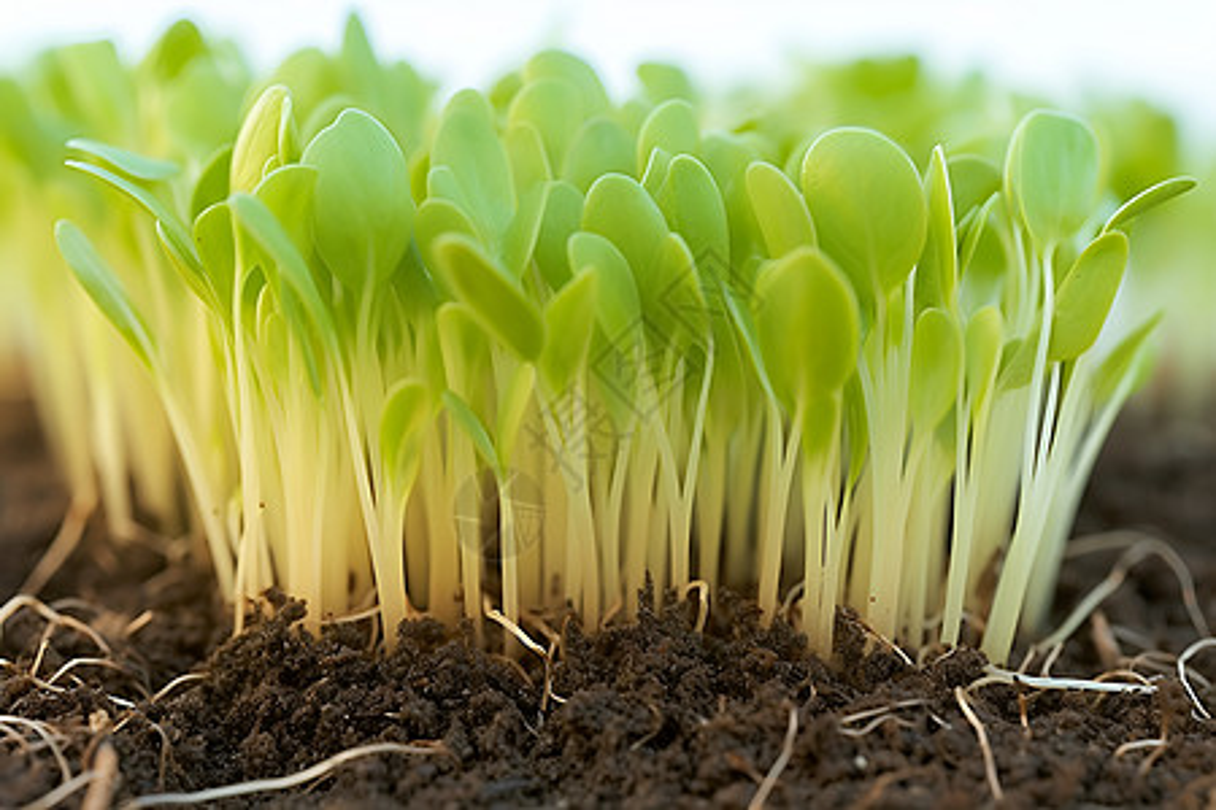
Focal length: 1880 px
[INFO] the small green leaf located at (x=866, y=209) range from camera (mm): 177
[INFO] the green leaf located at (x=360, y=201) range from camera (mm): 177
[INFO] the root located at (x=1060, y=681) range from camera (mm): 186
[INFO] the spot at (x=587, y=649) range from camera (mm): 187
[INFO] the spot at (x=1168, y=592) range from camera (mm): 235
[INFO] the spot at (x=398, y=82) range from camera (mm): 222
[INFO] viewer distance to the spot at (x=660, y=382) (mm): 186
